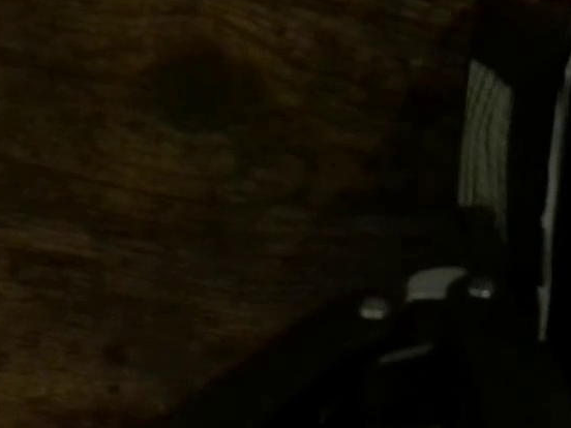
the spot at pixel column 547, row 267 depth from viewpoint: 12.9 cm
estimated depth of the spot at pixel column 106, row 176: 23.0 cm
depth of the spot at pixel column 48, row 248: 23.9 cm
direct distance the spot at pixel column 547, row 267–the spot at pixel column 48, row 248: 15.9 cm
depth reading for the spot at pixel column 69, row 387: 25.1 cm
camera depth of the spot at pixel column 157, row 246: 23.4 cm
